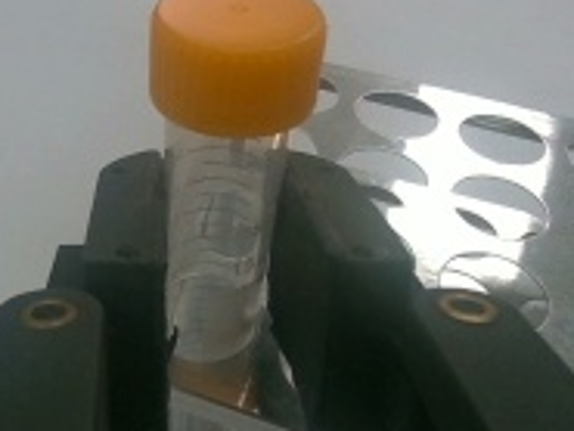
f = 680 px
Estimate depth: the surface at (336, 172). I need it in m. Around 0.095 m.
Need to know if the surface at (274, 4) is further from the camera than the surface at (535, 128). No.
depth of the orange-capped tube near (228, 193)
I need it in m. Around 0.080 m.
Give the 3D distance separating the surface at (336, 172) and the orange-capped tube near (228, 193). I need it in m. Around 0.020 m.
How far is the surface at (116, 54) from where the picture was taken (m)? Around 0.297 m.
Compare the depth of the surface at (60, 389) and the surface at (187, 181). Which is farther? The surface at (187, 181).
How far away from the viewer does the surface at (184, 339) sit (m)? Around 0.097 m.
